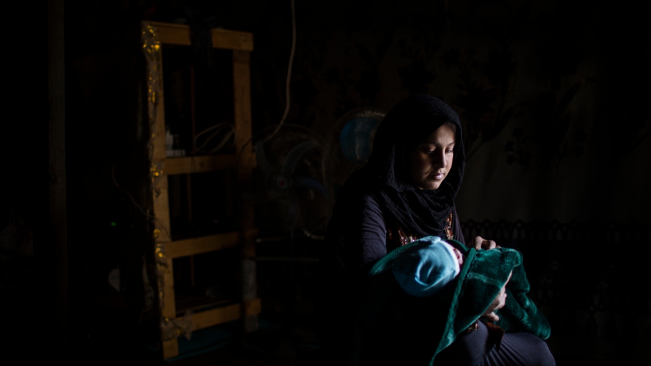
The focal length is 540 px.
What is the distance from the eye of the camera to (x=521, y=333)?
1.55 meters

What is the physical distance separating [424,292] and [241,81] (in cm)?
184

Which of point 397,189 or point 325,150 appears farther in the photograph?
point 325,150

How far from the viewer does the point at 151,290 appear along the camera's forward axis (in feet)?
8.43

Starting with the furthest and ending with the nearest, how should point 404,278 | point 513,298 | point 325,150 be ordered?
point 325,150 → point 513,298 → point 404,278

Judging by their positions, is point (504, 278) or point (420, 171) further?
point (420, 171)

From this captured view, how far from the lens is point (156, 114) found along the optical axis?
2.49m

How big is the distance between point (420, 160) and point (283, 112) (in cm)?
161

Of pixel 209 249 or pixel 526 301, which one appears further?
pixel 209 249

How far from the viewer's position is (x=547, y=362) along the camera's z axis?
1509 mm

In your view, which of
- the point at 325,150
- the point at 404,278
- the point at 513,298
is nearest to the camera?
the point at 404,278

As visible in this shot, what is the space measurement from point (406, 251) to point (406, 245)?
9cm

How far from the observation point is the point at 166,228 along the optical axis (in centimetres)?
255

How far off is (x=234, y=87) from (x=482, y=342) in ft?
6.06

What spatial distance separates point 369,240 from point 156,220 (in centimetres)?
134

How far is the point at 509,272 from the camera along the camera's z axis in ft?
4.35

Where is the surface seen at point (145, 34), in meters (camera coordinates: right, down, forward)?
(-0.79, -0.65, 2.39)

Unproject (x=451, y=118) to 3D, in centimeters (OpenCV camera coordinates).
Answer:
(37, -19, 162)

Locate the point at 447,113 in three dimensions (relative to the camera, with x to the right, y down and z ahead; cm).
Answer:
(36, -21, 162)

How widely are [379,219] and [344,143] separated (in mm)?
823

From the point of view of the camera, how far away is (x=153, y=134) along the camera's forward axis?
2.48 metres

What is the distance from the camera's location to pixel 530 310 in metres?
1.54

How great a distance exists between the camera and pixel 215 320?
280cm
